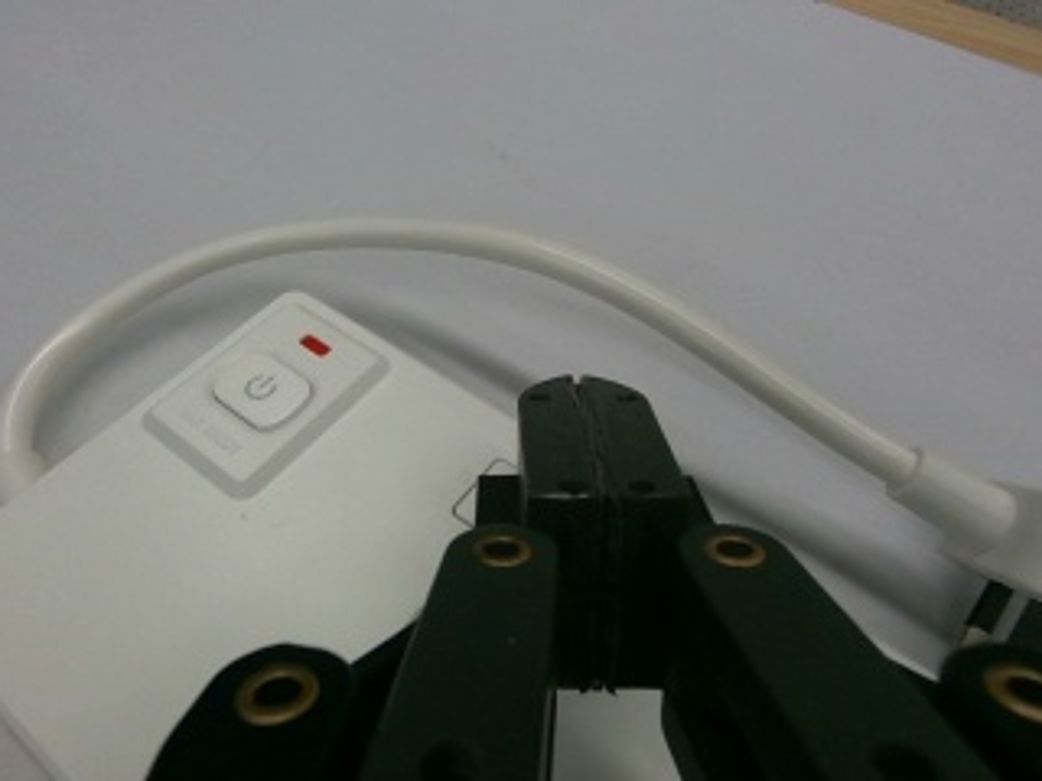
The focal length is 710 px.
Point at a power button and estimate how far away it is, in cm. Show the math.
Position in the image: (262, 388)
Opposite edges: (242, 418), (280, 362)
Span in pixels = √((280 - 242)² + (418 - 362)²) = 68 px
Real span ≈ 1.3 cm
Depth = focal length · real span / span in pixels = 710 · 1.3 / 68 = 13.6 cm
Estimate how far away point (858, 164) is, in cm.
22.5
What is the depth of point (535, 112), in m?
0.239
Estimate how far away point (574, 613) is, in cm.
7.7
